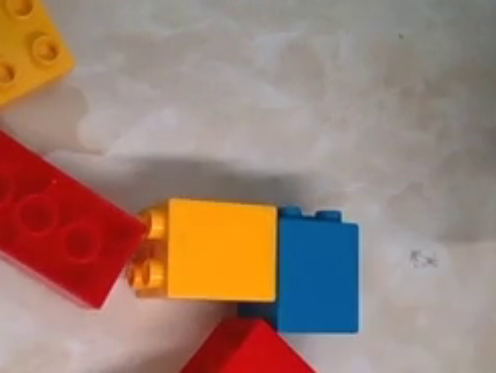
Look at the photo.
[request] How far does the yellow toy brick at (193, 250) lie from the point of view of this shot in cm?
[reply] 25.4 cm
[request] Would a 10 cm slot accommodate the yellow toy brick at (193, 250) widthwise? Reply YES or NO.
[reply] YES
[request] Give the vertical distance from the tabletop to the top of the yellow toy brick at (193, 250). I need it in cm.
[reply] 3.2 cm
